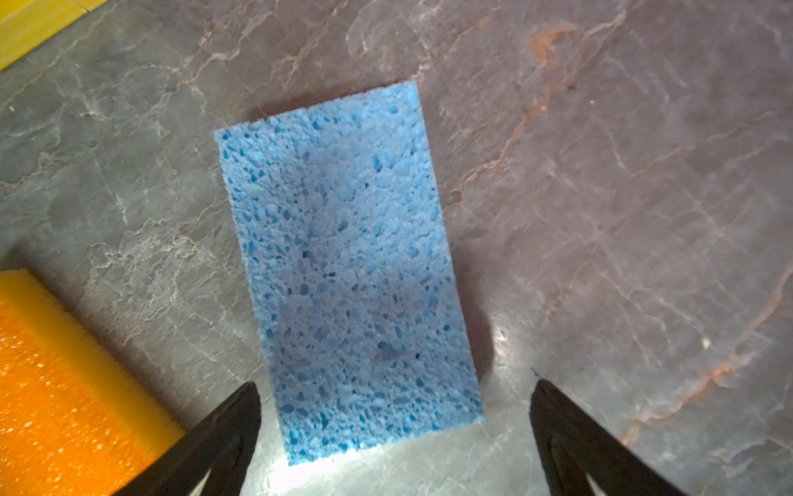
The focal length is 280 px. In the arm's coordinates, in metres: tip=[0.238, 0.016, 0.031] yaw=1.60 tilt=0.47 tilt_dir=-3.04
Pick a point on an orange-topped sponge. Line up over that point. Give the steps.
Orange-topped sponge: at (86, 429)
Going straight down, the gripper lands at: (394, 387)
Gap right in the picture ≈ -0.113 m
Gap up in the picture ≈ -0.014 m
Picture right, in the arm's axes = (cos(yaw), sin(yaw)) = (cos(1.60), sin(1.60)) = (-0.029, 1.000)
Picture up, in the arm's axes = (-sin(yaw), cos(yaw)) = (-1.000, -0.029)
Move = gap right * picture right + gap up * picture up = -0.113 * (-0.029, 1.000) + (-0.014) * (-1.000, -0.029) = (0.017, -0.113) m
Goal = tip + move = (0.238, 0.016) + (0.017, -0.113) = (0.255, -0.097) m
Length of the move = sqrt(0.017^2 + (-0.113)^2) = 0.114 m
Lined up already (within 0.02 m)? 0.114 >= 0.02, so no
